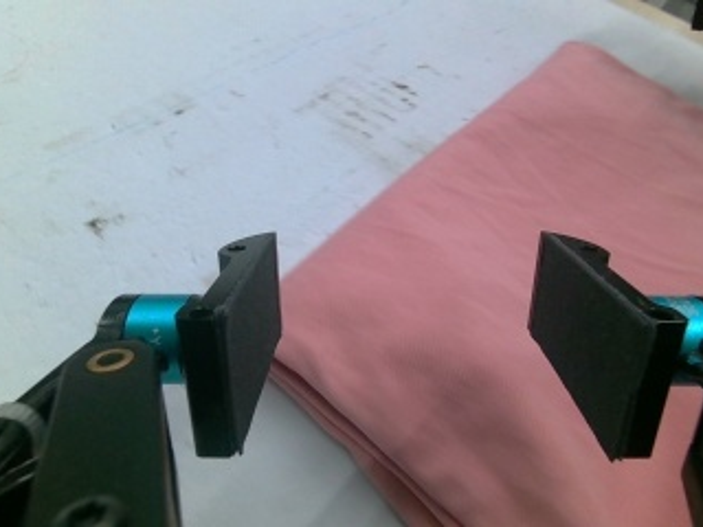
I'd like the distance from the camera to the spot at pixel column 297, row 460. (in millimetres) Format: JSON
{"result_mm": 139}
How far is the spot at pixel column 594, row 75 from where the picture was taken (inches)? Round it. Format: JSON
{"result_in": 13}
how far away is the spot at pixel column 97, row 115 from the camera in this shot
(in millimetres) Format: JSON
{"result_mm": 215}
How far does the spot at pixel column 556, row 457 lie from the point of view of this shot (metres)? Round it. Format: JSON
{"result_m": 0.15}
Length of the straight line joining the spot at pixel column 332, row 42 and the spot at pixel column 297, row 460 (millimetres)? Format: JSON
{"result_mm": 251}
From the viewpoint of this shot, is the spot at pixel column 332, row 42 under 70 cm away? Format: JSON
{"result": true}
